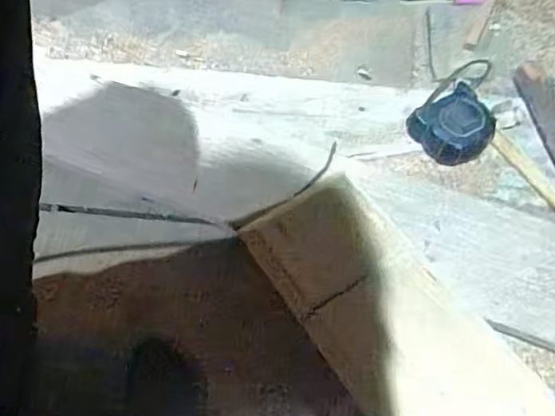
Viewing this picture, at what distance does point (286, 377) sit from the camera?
430 millimetres

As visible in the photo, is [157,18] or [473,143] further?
[157,18]

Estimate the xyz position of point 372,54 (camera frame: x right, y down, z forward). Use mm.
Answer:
(105, -170, 631)

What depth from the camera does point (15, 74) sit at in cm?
24.3

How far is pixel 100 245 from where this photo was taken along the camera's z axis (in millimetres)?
538

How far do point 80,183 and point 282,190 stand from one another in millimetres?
200

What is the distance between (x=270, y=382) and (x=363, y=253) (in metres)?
0.121

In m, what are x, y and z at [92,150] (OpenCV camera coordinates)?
(-0.184, -0.058, 0.570)

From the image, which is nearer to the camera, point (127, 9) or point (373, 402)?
point (373, 402)

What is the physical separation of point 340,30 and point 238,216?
0.268m

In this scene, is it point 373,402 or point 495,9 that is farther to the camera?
point 495,9

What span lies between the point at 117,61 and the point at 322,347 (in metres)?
0.405

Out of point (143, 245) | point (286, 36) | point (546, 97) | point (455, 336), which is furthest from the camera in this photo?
point (286, 36)

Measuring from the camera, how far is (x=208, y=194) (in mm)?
538

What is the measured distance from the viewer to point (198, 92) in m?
0.606

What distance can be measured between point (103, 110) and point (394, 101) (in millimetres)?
303

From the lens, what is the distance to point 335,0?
0.675 m

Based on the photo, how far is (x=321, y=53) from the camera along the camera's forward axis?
636 mm

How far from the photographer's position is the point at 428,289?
0.408 meters

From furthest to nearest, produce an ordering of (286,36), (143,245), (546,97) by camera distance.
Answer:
(286,36), (546,97), (143,245)

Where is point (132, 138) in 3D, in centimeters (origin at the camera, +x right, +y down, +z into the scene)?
(-14.5, -7.0, 57.2)

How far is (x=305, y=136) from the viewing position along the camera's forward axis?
1.855 ft

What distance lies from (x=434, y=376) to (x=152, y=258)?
274 mm
